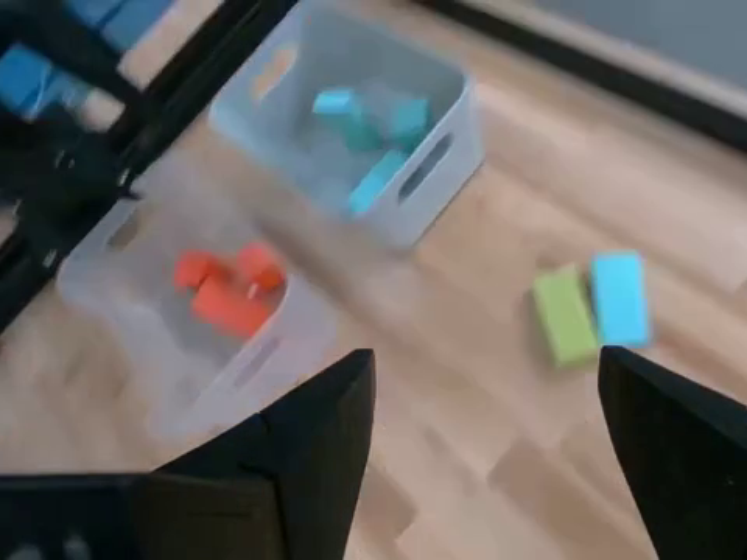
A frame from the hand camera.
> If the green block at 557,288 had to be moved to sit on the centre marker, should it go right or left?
left
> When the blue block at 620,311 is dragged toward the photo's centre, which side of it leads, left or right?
left
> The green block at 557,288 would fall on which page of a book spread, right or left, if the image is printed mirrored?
left
